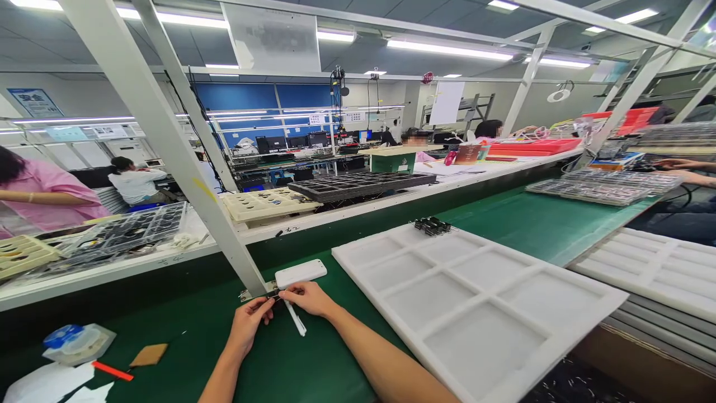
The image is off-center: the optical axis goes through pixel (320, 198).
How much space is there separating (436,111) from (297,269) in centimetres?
131.8

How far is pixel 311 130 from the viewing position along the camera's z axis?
3.446m

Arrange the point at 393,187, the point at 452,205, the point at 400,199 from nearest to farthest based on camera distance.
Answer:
the point at 393,187 → the point at 400,199 → the point at 452,205

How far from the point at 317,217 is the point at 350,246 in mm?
214

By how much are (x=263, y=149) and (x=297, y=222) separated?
356.8 cm

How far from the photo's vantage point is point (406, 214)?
1372 mm

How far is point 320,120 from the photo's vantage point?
3.431 metres

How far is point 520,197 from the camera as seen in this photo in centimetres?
104.1

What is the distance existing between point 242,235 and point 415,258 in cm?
50.5

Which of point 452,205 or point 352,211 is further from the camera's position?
point 452,205

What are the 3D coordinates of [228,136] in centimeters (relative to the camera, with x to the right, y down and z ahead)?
(-177.2, -159.0, 337.8)

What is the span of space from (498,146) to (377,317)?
1.472 meters

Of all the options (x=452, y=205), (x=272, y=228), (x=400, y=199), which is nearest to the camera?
(x=272, y=228)

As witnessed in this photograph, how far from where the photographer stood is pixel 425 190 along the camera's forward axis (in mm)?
669

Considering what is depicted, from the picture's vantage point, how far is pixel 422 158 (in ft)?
5.582

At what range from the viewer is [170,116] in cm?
25.0

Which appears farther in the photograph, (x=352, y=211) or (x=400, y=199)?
(x=400, y=199)

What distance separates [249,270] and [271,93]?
18.287 feet

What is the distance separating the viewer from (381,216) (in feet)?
4.031

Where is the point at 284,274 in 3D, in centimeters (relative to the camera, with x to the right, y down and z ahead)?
(-11.0, 29.8, 52.6)

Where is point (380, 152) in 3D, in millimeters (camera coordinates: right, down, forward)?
(267, -274, 770)

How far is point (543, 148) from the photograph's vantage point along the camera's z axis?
1.073 metres
